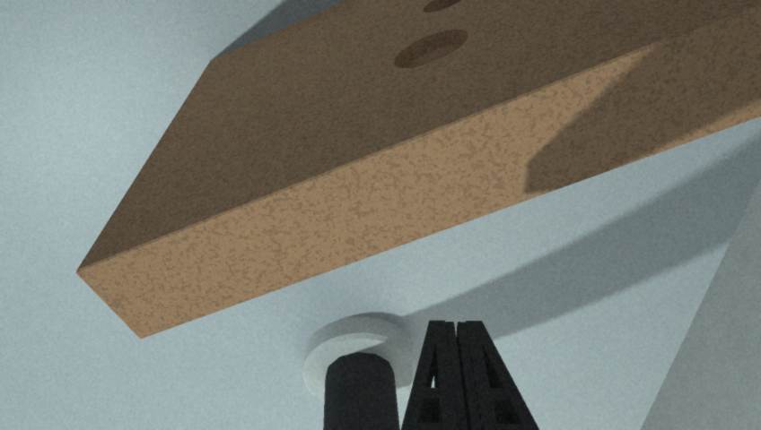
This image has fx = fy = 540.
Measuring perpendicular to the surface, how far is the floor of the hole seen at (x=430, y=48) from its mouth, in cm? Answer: about 0.5cm
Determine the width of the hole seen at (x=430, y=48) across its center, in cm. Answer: about 2.6cm
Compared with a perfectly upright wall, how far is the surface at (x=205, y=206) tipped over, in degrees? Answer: about 0 deg
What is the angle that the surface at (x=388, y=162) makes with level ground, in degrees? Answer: about 0 deg
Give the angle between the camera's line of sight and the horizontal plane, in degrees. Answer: about 56 deg
